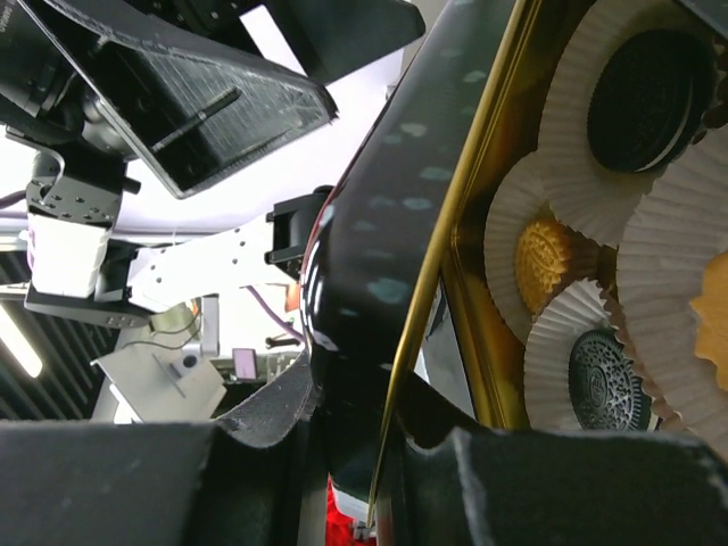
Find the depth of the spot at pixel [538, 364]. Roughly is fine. ~0.21 m
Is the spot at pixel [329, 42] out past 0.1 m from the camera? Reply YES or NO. YES
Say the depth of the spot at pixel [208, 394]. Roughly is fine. ~0.92 m
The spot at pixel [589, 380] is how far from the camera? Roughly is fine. ~0.19 m
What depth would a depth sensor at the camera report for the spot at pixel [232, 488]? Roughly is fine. ~0.03 m
